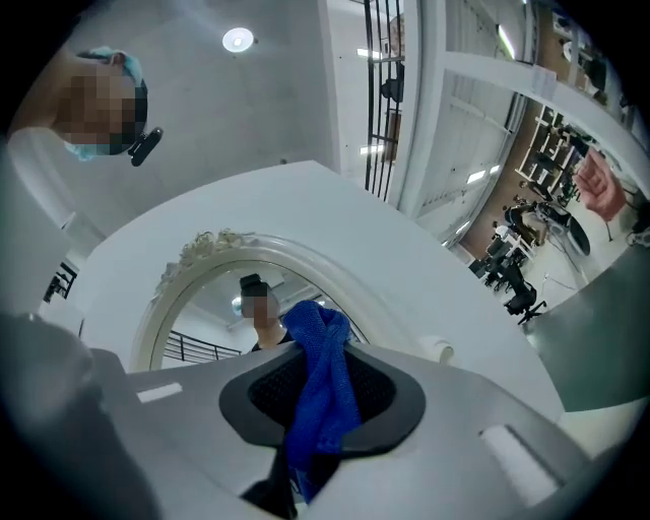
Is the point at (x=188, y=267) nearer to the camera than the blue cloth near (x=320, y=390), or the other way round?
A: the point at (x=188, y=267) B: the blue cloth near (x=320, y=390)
B
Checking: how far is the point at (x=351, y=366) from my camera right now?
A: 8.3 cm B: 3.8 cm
A
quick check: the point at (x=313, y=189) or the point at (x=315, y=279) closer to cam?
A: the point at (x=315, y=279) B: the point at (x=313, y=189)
A
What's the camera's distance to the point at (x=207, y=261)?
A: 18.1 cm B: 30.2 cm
B
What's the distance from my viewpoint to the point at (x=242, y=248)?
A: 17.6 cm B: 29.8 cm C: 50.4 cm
B
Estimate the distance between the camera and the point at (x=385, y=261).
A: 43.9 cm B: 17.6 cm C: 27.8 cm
C
